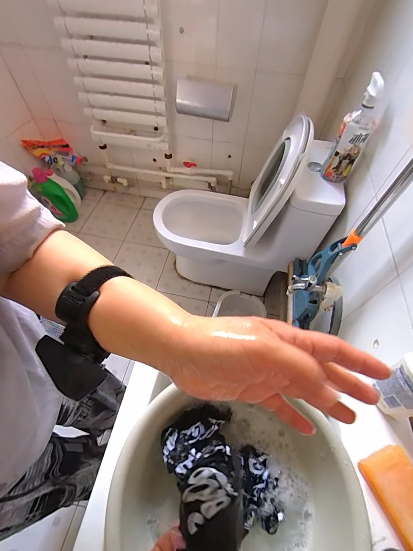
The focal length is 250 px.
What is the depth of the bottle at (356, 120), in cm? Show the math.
Endpoints: (383, 79), (326, 180)
True span ~ 32.9 cm
Span in the image = sqrt((383 - 326)**2 + (180 - 79)**2) = 116 px
Distance = focal length * true span / span in the image = 250 * 32.9 / 116 = 70.9 cm
